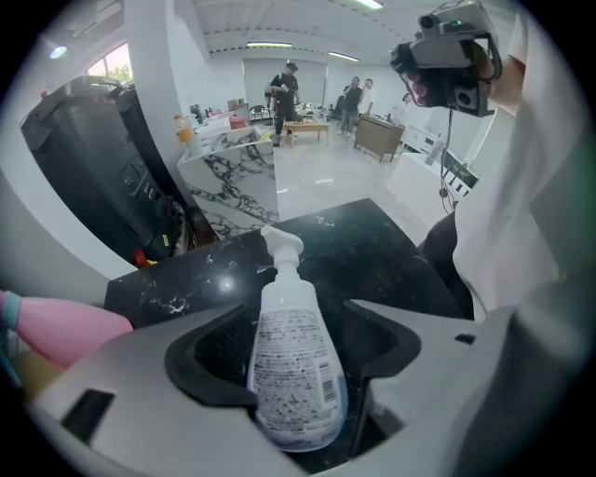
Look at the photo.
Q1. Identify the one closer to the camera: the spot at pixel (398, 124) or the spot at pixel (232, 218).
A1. the spot at pixel (232, 218)

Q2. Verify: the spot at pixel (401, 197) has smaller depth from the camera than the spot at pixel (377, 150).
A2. yes

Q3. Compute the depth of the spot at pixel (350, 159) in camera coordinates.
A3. about 2.51 m

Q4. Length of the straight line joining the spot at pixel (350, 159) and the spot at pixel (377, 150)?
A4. about 0.76 m

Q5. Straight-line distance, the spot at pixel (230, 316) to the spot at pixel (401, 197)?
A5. about 2.34 m

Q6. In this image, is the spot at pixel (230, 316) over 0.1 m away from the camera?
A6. no

